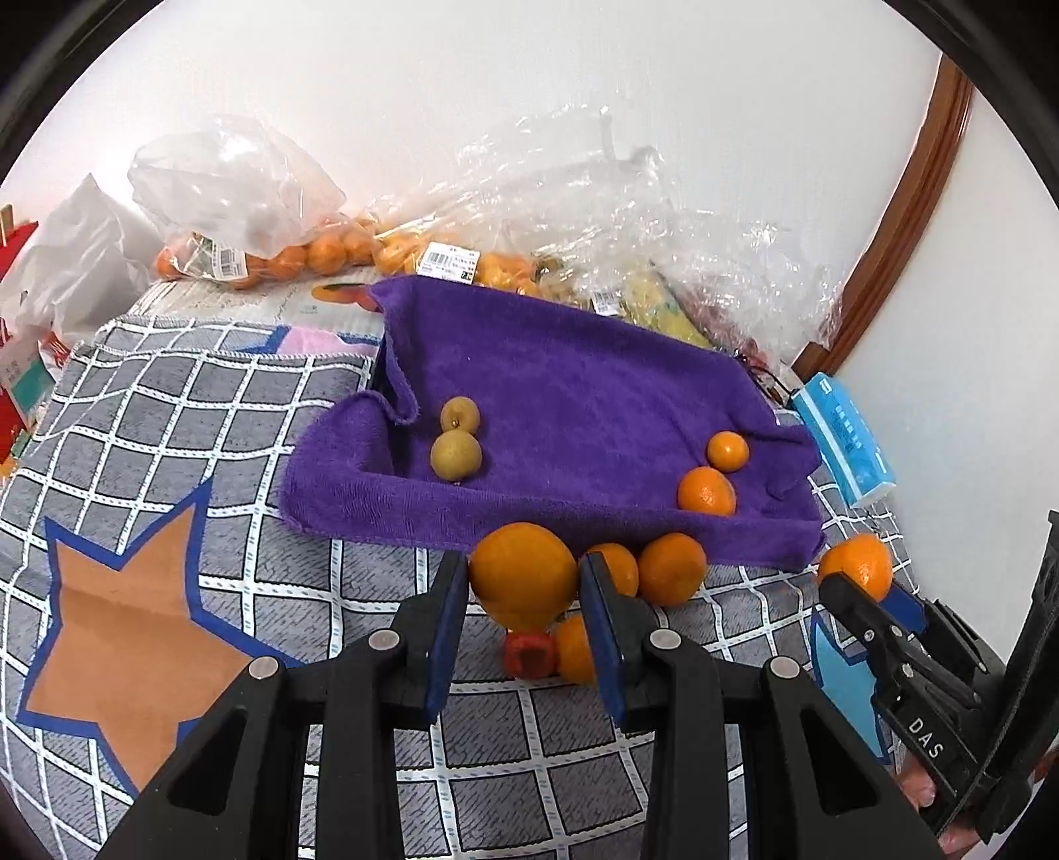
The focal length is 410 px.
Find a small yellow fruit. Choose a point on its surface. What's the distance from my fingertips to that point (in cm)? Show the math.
Where the fingertips would meet: pixel (520, 565), depth ≈ 13.1 cm
Small yellow fruit: pixel (457, 452), depth ≈ 20.7 cm
Forward = object depth - fingertip depth = 20.7 - 13.1 = 7.6 cm
Right of the fingertips ≈ -3.2 cm
Down from the fingertips ≈ -3.8 cm
Distance = √(forward² + right² + down²) = √(7.6² + (-3.2)² + (-3.8)²) = 9.1 cm
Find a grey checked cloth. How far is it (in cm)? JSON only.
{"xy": [523, 769], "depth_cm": 13.3}
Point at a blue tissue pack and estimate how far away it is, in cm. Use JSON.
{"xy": [854, 458], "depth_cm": 33.3}
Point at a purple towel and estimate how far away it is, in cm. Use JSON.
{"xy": [597, 413], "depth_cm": 29.7}
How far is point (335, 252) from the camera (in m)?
0.32
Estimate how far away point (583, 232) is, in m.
0.37
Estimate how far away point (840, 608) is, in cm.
13.2
